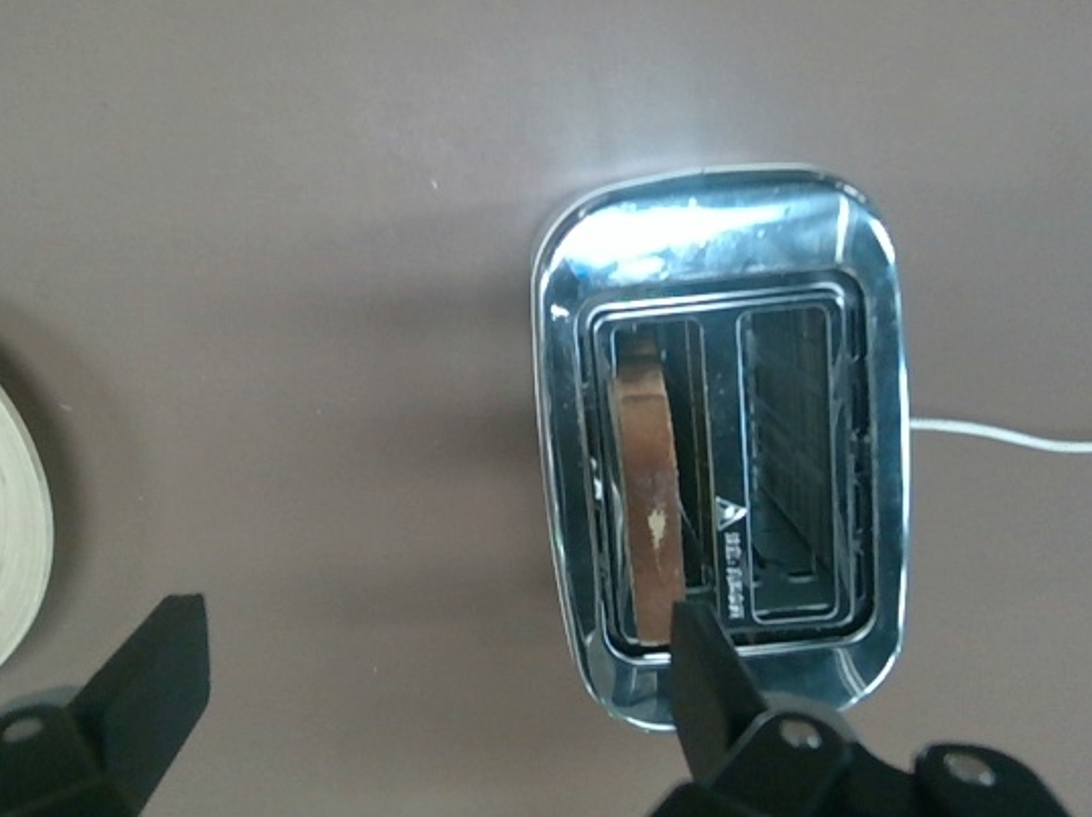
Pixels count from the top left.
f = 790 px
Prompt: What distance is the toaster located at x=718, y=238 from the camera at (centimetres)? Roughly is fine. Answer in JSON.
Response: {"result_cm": 32}

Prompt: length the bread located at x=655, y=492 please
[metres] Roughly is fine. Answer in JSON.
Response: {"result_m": 0.13}

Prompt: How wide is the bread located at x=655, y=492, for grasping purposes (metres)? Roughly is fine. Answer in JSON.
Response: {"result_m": 0.02}

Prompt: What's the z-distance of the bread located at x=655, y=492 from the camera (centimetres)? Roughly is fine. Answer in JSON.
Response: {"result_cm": 32}

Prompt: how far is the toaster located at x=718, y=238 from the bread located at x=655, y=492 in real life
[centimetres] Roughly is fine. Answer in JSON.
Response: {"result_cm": 11}

